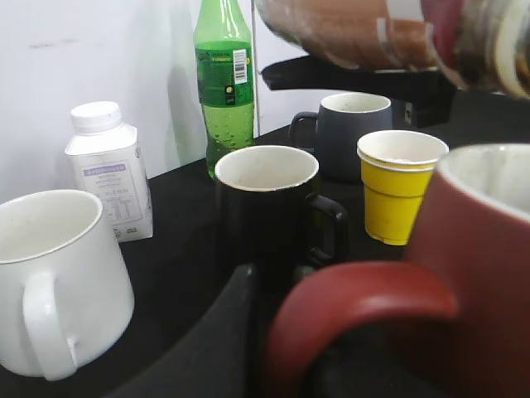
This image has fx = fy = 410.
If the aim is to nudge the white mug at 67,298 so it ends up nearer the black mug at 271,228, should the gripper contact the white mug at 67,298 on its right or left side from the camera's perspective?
Left
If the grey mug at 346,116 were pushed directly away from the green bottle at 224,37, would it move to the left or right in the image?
Right
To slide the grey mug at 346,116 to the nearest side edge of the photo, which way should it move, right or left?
Right
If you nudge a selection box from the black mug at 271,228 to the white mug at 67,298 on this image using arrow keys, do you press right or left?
Left
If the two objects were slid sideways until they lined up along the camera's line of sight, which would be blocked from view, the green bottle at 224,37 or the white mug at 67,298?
The green bottle
